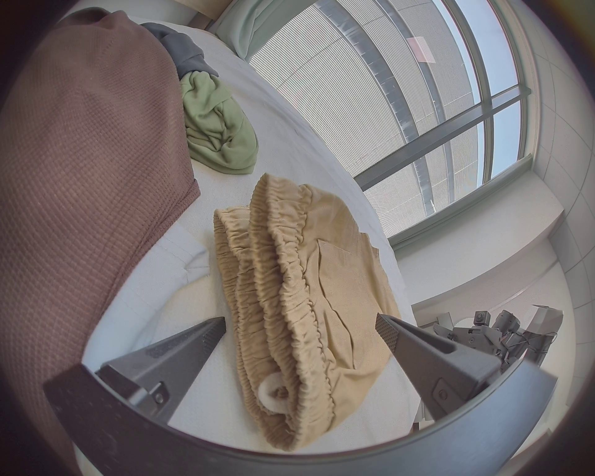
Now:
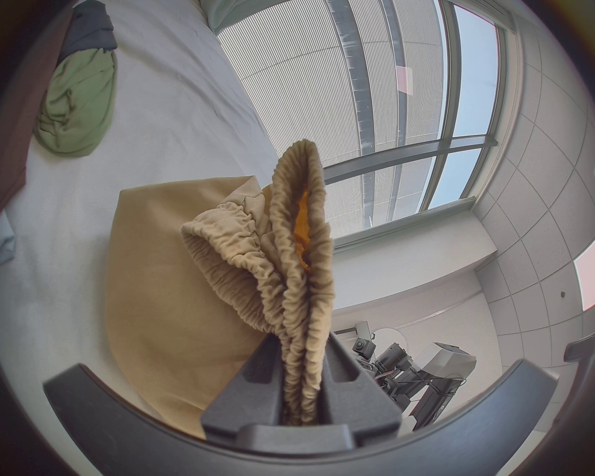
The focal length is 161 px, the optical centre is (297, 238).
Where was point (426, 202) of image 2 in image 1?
[487, 172]
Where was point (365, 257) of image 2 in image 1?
[438, 244]
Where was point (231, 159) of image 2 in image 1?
[323, 170]
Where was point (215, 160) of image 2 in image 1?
[318, 173]
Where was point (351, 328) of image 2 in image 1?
[433, 321]
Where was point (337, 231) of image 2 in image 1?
[401, 224]
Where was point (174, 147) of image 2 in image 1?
[296, 165]
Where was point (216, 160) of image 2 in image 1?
[318, 172]
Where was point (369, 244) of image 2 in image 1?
[440, 230]
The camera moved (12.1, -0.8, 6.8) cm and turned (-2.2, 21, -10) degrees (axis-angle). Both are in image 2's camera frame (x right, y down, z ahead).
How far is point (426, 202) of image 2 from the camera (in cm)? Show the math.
In image 1: (487, 172)
Lens distortion: too large to triangulate
Depth by eye ≈ 183.8 cm
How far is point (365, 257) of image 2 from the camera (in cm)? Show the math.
In image 1: (438, 244)
Lens distortion: too large to triangulate
Depth by eye ≈ 197.7 cm
